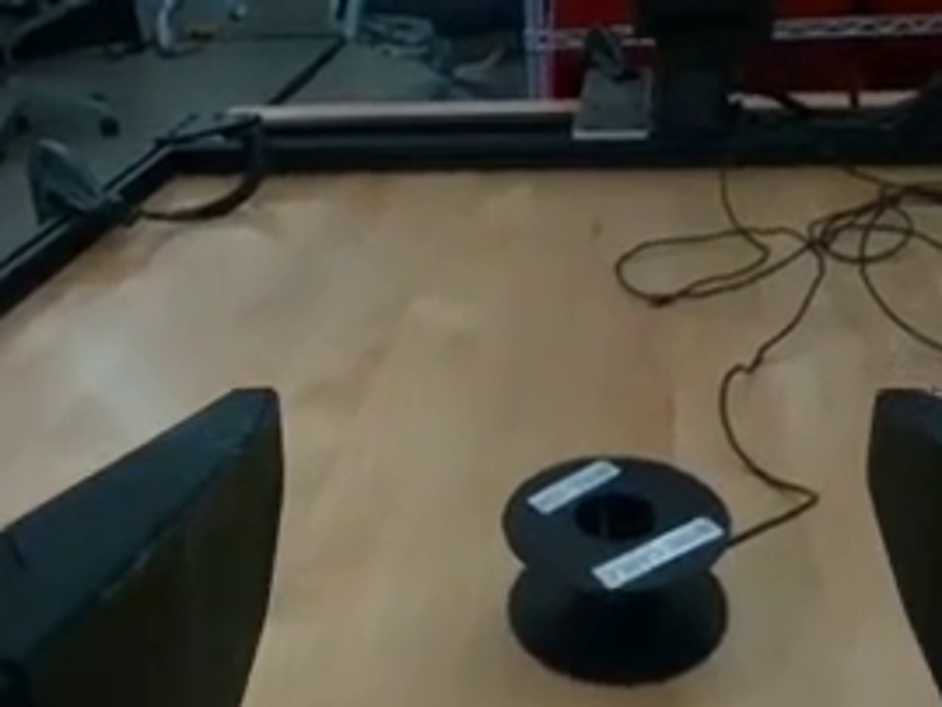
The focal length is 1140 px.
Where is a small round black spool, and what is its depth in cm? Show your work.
Location: (635, 635)
Endpoints: (616, 460), (616, 684)
Span in pixels = 684 − 460 = 224 px
Actual span ≈ 6.9 cm
Depth = focal length × actual span / span in pixels = 1140 × 6.9 / 224 = 35.1 cm
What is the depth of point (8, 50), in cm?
376.8
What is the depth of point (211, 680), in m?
0.086
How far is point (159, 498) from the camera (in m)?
0.080
